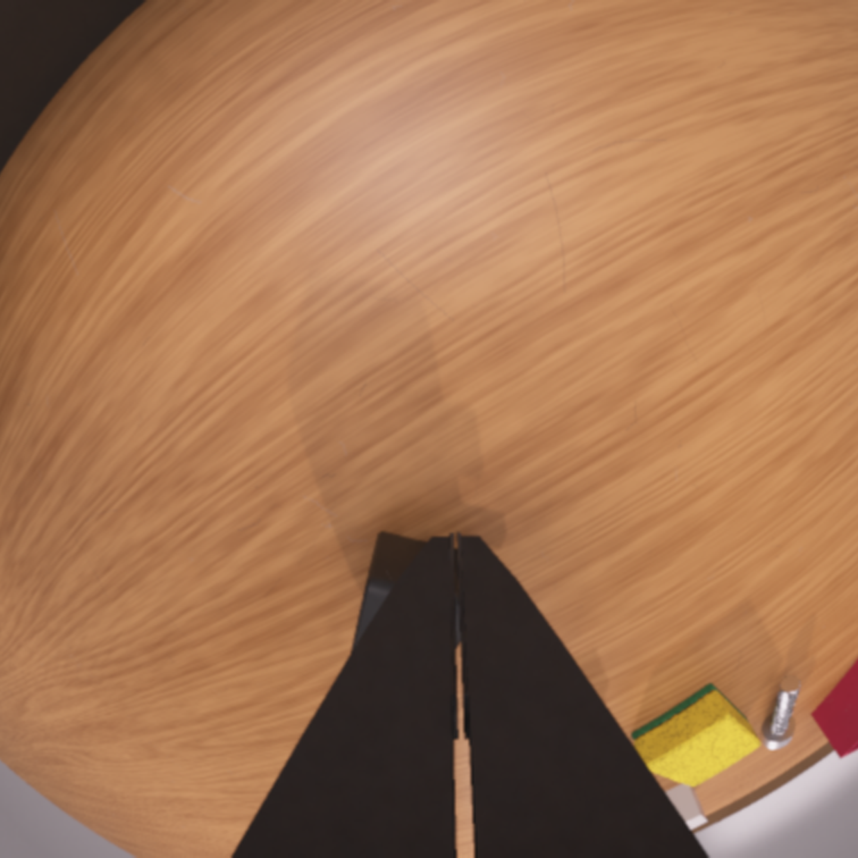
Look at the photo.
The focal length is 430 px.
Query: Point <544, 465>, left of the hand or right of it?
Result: Right
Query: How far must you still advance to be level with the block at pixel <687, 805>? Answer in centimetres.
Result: Around 3.6 centimetres
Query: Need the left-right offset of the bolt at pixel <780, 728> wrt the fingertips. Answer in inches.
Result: 9.8 inches right
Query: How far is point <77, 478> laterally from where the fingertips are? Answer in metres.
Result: 0.179 metres left
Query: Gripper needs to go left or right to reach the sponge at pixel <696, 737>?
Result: Right
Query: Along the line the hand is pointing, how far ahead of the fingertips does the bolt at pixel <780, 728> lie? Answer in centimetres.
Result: Around 4.3 centimetres
